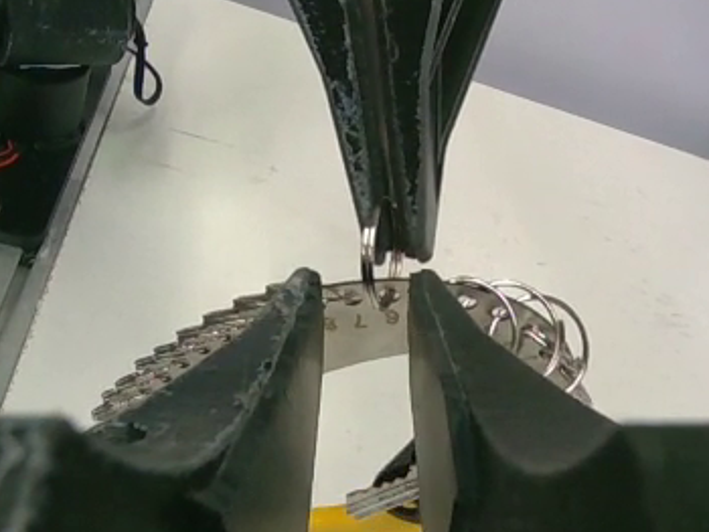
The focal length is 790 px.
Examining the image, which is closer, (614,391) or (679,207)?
(614,391)

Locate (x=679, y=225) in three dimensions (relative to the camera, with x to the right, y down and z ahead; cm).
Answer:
(31.5, -4.0, 75.4)

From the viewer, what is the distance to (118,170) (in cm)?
53.3

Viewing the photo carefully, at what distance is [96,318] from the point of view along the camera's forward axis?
0.454m

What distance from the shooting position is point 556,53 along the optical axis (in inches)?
32.94

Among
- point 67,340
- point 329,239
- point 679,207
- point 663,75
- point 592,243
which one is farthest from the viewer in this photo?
point 663,75

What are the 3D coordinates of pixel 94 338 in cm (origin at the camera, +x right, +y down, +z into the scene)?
(-14.4, 4.0, 44.5)

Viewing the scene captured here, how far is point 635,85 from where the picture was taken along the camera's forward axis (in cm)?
86.7

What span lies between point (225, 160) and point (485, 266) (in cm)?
21.2

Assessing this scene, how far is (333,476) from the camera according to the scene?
17.53 inches

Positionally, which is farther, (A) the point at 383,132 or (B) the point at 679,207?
(B) the point at 679,207

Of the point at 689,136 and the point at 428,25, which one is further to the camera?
the point at 689,136

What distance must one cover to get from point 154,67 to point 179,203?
0.487 ft

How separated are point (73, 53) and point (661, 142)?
72.0 centimetres

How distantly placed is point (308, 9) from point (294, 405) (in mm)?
85

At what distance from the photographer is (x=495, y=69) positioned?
85.2cm

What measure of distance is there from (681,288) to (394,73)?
609mm

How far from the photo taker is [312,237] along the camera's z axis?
0.561 metres

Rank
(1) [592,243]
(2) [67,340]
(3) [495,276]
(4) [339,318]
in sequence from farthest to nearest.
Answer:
1. (1) [592,243]
2. (3) [495,276]
3. (2) [67,340]
4. (4) [339,318]

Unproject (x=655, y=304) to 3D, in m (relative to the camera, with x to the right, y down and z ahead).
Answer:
(0.251, 0.032, 0.656)

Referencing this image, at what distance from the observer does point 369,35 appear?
0.481 feet

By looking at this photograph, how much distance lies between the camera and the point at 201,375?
9.5 centimetres
